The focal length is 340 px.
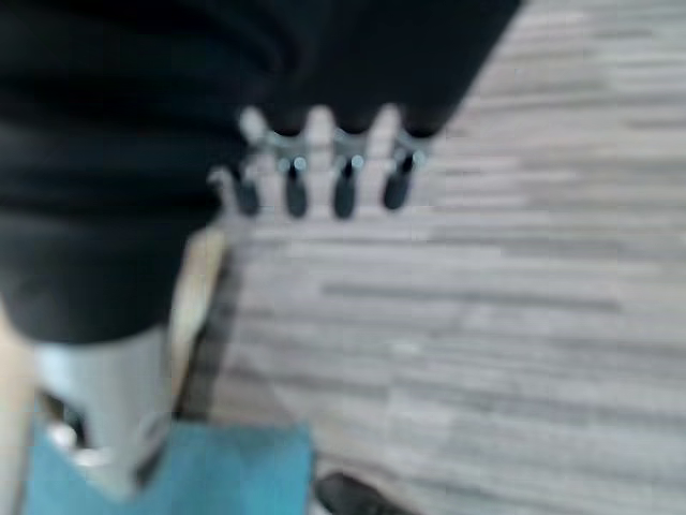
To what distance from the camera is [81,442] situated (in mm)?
123

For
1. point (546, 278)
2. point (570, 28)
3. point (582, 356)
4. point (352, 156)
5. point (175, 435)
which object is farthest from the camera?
point (570, 28)

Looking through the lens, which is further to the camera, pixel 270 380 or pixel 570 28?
pixel 570 28

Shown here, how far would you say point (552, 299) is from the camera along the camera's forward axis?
0.58 meters

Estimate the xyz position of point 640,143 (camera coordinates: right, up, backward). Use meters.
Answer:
(0.605, 0.252, -0.649)

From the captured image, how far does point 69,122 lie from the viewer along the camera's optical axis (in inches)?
2.39

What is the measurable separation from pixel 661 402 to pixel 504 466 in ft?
0.79

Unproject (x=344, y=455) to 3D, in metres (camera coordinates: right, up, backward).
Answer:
(0.030, -0.306, -0.572)

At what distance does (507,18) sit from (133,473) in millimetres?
269

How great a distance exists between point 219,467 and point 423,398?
334 mm

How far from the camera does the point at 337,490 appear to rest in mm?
522

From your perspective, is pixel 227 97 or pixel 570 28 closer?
pixel 227 97

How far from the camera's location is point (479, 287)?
0.62 metres

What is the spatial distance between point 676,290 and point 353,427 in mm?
567

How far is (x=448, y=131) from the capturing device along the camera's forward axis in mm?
787

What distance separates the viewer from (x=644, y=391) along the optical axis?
1.621 feet

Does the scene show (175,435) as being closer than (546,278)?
Yes

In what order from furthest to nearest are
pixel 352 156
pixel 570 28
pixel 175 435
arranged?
1. pixel 570 28
2. pixel 175 435
3. pixel 352 156

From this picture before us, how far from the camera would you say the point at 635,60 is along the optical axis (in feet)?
2.38

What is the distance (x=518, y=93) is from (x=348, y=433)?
0.81 metres

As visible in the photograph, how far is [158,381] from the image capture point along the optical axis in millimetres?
121

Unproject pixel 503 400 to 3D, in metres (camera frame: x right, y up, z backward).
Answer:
(0.281, -0.202, -0.540)

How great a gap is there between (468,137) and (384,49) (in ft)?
2.62
